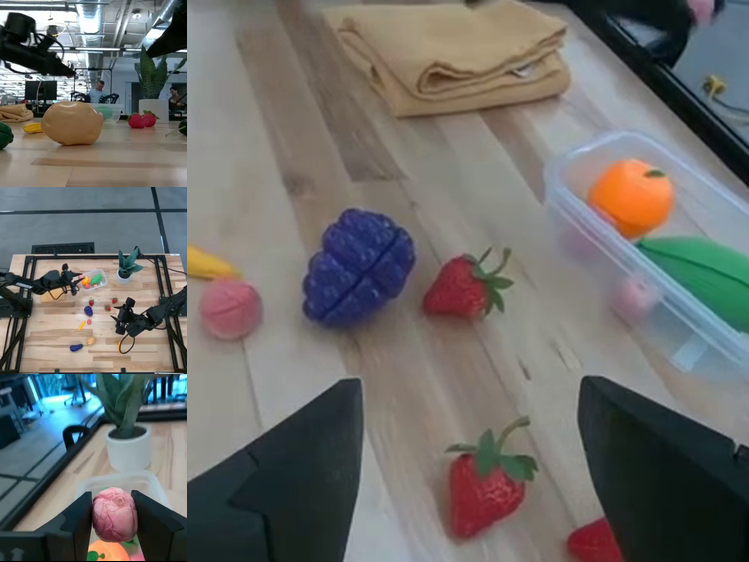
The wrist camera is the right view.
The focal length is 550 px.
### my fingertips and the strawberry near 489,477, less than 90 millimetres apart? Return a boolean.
false

